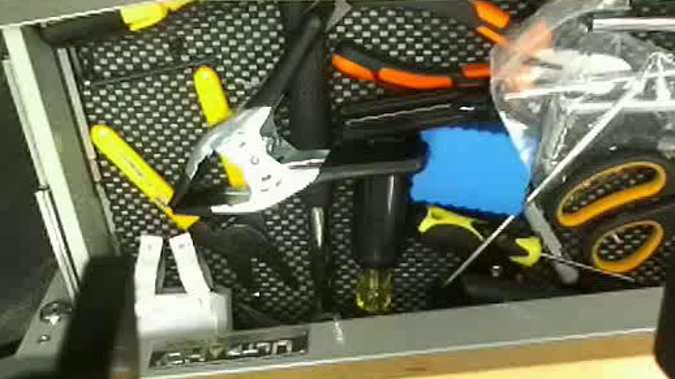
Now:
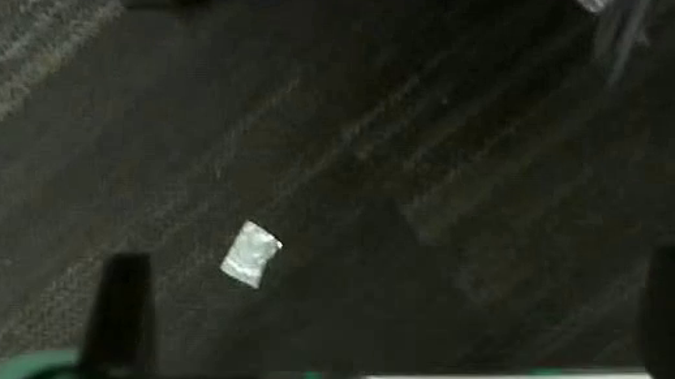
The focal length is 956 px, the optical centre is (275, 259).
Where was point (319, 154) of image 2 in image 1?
out of view
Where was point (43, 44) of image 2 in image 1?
out of view
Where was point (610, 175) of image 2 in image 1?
out of view
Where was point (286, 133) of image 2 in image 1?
out of view
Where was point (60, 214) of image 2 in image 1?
out of view
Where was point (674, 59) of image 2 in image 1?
out of view
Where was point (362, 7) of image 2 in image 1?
out of view
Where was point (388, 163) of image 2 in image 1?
out of view
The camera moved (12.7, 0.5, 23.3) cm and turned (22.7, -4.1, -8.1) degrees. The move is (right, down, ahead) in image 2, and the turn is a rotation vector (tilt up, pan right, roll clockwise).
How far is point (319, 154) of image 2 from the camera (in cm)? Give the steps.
Match in image 1: out of view, so can't triangulate
Estimated depth ≈ 125.6 cm
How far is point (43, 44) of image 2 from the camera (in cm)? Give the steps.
Match in image 1: out of view, so can't triangulate
Estimated depth ≈ 132.5 cm
